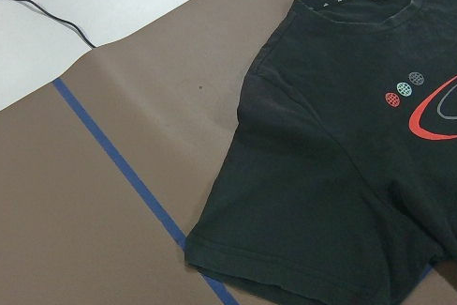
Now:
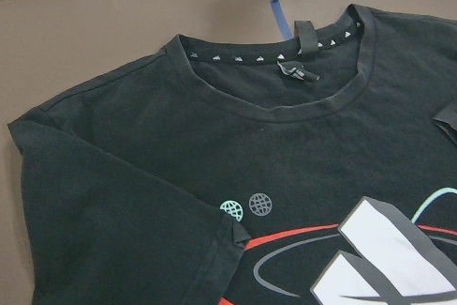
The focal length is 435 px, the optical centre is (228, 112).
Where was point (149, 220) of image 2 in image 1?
[364, 112]
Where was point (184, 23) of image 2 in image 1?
out of view
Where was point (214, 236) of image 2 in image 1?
[405, 105]
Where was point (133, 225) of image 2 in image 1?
[358, 118]
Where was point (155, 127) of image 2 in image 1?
[325, 60]
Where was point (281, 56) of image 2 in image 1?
out of view
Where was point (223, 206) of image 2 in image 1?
[398, 87]
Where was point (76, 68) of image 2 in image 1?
[242, 47]
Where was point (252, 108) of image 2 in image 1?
[372, 26]
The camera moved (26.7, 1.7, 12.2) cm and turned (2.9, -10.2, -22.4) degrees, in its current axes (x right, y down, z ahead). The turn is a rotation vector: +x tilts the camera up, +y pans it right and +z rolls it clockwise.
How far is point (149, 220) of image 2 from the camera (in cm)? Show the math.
Same point in image 1: (364, 112)
Lens distortion: small
With the camera's turn undone = (364, 112) rotated by (-2.9, 10.2, 22.4) degrees = (438, 206)
Disparity in x = 438 - 149 = 289 px
Pixels from centre = 438 - 228 = 210 px
Depth = (focal length · move right - pixels from centre · move ahead) / disparity = (435 · 26.7 - 210 · 12.2) / 289 = (11614.5 - 2562) / 289 = 9052.5 / 289 = 31.3 cm
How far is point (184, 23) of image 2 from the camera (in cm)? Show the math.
Same point in image 1: out of view, so can't triangulate
Depth by eye ≈ 43.0 cm
